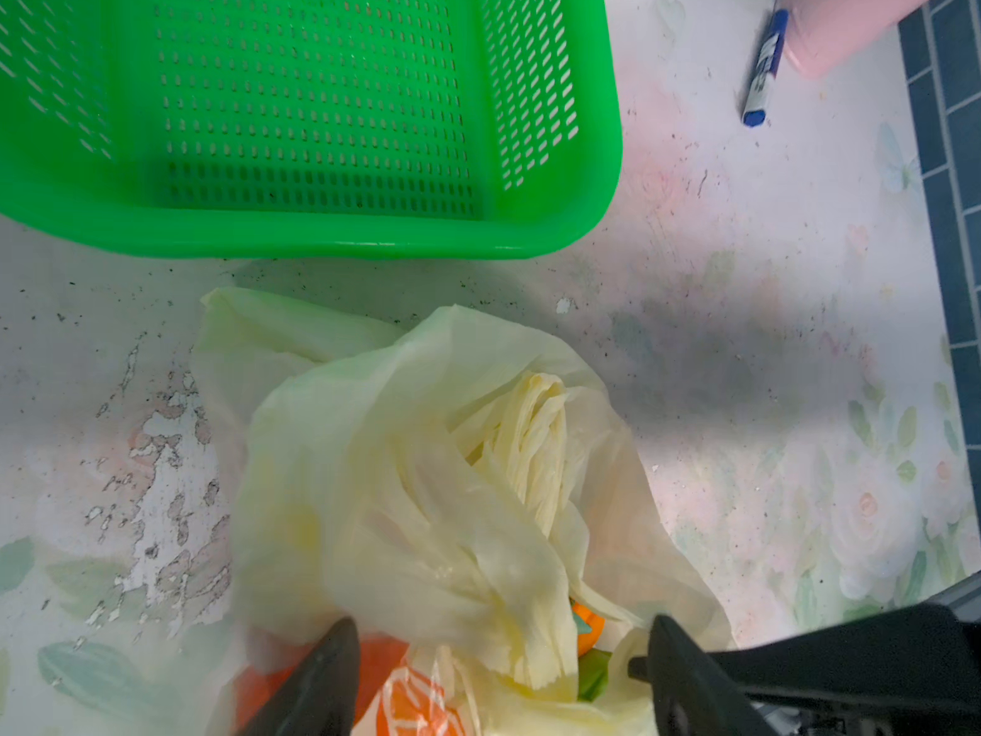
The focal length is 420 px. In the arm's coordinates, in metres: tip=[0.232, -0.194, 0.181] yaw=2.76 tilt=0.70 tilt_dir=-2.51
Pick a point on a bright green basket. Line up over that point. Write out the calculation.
Bright green basket: at (161, 118)
Going straight down, the gripper lands at: (377, 517)
Gap right in the image ≈ -0.117 m
Gap up in the image ≈ 0.201 m
Image right, in the arm's axes = (cos(yaw), sin(yaw)) = (cos(2.76), sin(2.76)) = (-0.928, 0.372)
Image up, in the arm's axes = (-sin(yaw), cos(yaw)) = (-0.372, -0.928)
Move = gap right × image right + gap up × image up = -0.117 × (-0.928, 0.372) + 0.201 × (-0.372, -0.928) = (0.034, -0.230) m
New position = tip + move = (0.232, -0.194) + (0.034, -0.230) = (0.266, -0.424) m
Distance to move = √(0.034² + (-0.230)²) = 0.232 m
Lined up to begin with (within 0.02 m)? 0.232 ≥ 0.02, so no
